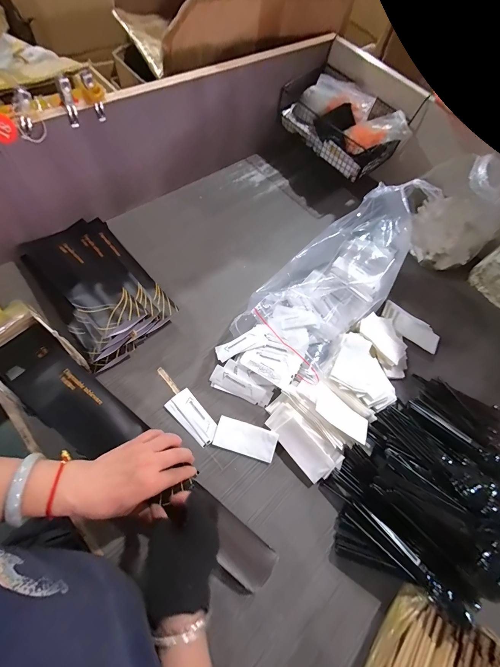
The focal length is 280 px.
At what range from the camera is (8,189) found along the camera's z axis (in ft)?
1.74

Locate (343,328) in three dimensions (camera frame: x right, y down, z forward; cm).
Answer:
(17.7, -1.0, 52.9)

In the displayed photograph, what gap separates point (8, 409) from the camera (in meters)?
0.40

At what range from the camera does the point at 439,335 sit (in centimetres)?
57.5

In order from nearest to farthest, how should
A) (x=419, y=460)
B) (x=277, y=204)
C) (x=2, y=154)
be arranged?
1. (x=419, y=460)
2. (x=2, y=154)
3. (x=277, y=204)

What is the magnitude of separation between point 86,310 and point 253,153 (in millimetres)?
594

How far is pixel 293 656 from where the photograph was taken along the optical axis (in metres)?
0.35

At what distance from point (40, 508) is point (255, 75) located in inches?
30.78

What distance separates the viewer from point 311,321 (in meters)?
0.53

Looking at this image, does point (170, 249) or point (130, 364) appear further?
point (170, 249)

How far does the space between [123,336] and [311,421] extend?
0.32 m

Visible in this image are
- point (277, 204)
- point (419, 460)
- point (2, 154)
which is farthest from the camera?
point (277, 204)

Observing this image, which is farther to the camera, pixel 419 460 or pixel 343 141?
pixel 343 141

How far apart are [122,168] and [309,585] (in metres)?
0.78

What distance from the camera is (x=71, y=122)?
42.9 cm

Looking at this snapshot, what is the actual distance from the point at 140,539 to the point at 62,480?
15.1 cm

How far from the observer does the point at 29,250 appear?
0.53 metres

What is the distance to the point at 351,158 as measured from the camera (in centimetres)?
63.3

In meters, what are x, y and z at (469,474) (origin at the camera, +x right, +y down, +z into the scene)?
(0.306, 0.196, 0.390)

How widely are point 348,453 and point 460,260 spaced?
20.74 inches

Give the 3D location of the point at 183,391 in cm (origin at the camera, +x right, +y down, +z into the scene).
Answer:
(-11.0, 9.6, 46.3)

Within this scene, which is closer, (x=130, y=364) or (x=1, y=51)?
(x=130, y=364)

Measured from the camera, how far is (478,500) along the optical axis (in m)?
0.37
